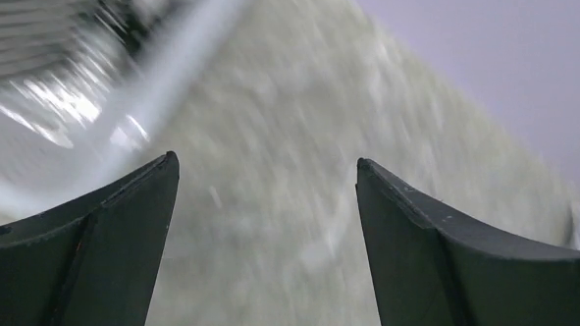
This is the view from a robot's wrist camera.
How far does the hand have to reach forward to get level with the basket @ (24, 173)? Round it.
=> 5 cm
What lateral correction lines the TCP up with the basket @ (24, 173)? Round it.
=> left 17 cm
